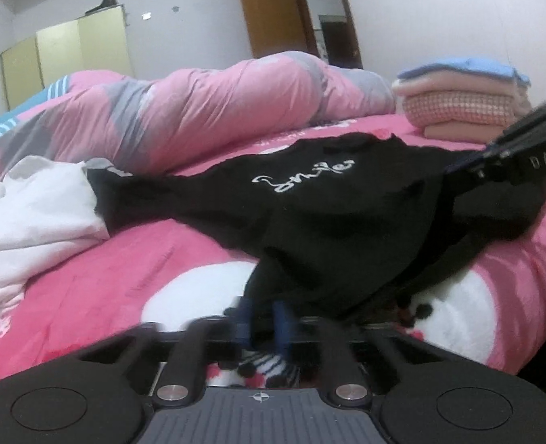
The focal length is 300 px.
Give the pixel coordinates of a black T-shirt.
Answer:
[322,219]

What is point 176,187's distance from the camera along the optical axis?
0.48 metres

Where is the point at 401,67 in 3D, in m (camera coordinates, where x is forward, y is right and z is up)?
(1.674, 0.843, 1.015)

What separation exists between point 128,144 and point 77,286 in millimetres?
429

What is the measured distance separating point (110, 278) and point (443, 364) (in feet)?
0.90

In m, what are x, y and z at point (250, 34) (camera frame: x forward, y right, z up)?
(2.110, -0.169, 1.514)

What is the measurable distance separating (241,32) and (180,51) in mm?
574

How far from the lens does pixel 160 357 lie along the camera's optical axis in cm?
7.6

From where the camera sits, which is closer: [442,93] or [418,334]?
[418,334]

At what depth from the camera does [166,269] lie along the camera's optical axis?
0.821 feet

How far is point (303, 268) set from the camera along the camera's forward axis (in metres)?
0.18

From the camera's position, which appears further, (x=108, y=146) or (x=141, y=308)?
(x=108, y=146)

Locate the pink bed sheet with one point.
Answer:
(99, 283)

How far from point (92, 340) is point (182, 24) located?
275.0 cm

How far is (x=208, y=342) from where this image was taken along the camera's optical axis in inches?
3.24

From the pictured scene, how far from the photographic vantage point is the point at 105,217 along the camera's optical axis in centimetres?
37.4

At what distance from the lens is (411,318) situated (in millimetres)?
150

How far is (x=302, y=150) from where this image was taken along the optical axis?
1.973ft

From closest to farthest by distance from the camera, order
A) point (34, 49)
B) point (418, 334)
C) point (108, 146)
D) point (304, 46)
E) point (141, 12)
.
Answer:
point (418, 334), point (108, 146), point (34, 49), point (141, 12), point (304, 46)
